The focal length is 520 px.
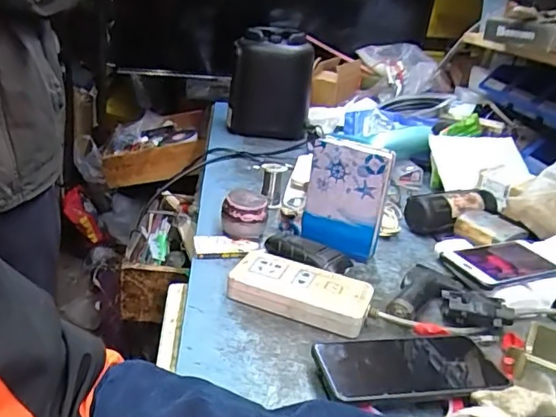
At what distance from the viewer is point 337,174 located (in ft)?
2.203

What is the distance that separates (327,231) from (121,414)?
43.5 cm

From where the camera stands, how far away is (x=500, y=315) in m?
0.563

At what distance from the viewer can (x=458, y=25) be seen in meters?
1.481

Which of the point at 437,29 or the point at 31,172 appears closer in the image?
the point at 31,172

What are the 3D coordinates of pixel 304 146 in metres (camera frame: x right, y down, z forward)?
(0.057, -0.137, 1.167)

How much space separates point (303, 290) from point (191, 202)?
54.5 centimetres

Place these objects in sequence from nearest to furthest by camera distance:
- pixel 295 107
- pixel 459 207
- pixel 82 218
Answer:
pixel 459 207, pixel 295 107, pixel 82 218

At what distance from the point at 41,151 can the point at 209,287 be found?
1.802 feet

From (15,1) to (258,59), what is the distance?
0.485m

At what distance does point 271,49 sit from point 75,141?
1369mm

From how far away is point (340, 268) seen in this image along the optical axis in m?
0.623

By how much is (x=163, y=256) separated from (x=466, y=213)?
0.461 meters

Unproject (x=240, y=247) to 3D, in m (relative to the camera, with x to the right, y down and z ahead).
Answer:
(-0.049, 0.050, 0.677)

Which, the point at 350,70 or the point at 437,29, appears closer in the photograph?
the point at 350,70

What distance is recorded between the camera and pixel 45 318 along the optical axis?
0.971 ft

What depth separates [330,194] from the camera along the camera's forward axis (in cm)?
69.1

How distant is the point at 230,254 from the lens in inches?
26.28

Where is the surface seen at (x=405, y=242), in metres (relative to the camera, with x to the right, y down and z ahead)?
(0.182, 0.049, 0.769)

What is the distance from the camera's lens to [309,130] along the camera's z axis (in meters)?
1.172

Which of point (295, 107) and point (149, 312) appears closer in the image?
point (149, 312)

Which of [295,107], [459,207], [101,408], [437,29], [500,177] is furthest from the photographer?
[437,29]

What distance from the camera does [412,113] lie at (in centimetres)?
113.3
